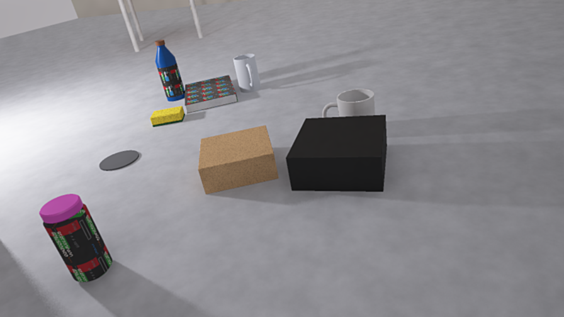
In the actual world, the coaster seen at (x=119, y=160) is how far from the mug seen at (x=247, y=73)?
approx. 49.8 cm

quick check: the book seen at (x=209, y=94) or the coaster seen at (x=119, y=160) closer to cam?
the coaster

camera to pixel (x=392, y=271) distance pls
approx. 52.9 cm

Is the jar seen at (x=76, y=237) nearer than 30 cm to the camera or not?
no

Does the gap between the lens and the mug seen at (x=247, y=73) exceed 60 cm?
yes

Relative to the camera, is pixel (x=158, y=52) farther off than pixel (x=345, y=119)?
yes

